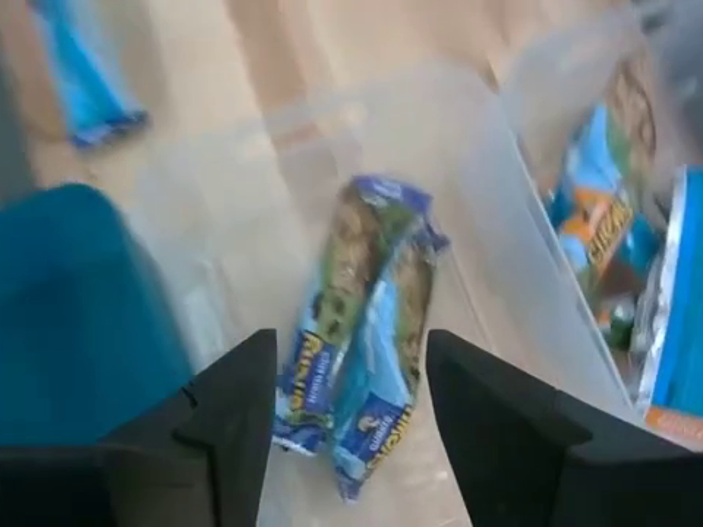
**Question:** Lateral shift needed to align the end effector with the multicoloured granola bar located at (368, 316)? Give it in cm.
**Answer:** 1.7 cm right

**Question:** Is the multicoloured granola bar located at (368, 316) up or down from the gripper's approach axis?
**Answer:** down

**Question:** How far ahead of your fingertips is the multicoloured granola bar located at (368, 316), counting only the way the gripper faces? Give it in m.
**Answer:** 0.099 m

